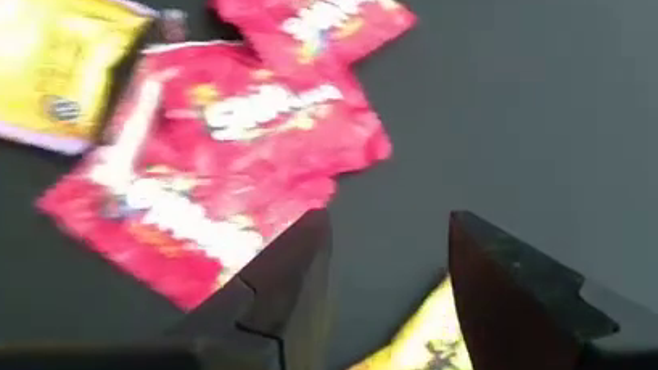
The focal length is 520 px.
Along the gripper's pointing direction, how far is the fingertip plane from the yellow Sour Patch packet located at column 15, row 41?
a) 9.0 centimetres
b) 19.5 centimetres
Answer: a
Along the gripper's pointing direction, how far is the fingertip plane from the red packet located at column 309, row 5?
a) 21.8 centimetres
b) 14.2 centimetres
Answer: b
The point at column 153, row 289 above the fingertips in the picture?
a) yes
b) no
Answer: b
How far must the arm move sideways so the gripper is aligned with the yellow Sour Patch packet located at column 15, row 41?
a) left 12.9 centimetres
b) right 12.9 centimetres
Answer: a
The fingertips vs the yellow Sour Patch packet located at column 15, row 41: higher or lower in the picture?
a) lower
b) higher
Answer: a
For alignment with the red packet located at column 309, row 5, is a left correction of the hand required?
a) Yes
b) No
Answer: a
